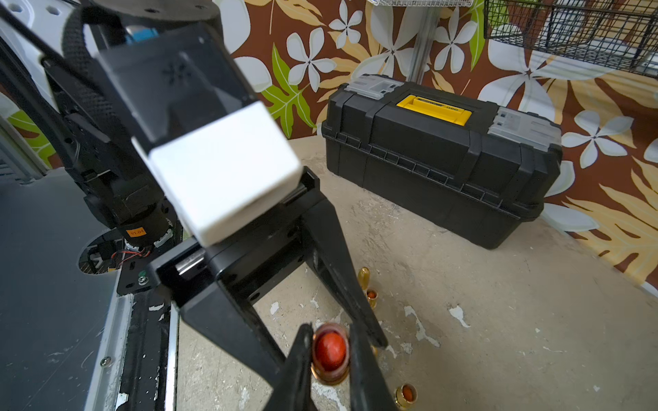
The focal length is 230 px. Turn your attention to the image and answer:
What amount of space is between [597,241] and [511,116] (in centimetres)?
31.2

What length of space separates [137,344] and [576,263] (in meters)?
0.721

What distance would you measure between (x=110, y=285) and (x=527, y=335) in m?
0.620

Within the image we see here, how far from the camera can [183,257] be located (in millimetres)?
118

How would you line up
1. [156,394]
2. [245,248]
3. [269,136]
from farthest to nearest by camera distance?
1. [156,394]
2. [245,248]
3. [269,136]

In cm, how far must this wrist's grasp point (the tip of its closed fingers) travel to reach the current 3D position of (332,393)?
24.0

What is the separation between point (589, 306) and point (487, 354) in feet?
0.696

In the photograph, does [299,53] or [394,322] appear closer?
[394,322]

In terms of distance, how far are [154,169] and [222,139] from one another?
16 mm

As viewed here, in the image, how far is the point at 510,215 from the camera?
0.362 m

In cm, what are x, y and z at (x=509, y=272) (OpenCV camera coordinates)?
(31.7, 11.0, 40.2)

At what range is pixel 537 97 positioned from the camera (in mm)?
498

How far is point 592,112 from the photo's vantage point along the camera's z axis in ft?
1.411

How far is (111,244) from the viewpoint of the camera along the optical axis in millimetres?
383

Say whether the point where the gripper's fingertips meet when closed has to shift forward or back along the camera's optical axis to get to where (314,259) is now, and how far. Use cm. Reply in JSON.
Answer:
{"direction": "forward", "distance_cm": 6.0}

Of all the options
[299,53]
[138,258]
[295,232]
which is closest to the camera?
[295,232]

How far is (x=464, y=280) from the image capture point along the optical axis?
38.7cm

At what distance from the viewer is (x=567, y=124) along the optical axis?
46.5 cm

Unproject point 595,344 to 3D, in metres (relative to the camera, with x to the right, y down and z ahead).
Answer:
(0.381, 0.185, 0.327)

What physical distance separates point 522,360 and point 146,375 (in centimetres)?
48.1

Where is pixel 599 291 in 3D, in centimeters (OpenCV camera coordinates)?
(45.5, 13.5, 38.5)

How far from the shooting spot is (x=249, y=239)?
12.0cm

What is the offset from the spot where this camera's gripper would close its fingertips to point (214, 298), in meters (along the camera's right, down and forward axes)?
(-0.054, -0.010, 0.012)

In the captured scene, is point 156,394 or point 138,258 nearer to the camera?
point 156,394

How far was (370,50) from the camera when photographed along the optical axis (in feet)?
2.201

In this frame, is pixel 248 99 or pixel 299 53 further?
pixel 299 53

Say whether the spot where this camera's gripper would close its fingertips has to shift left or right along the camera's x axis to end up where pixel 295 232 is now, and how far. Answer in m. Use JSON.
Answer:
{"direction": "left", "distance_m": 0.020}
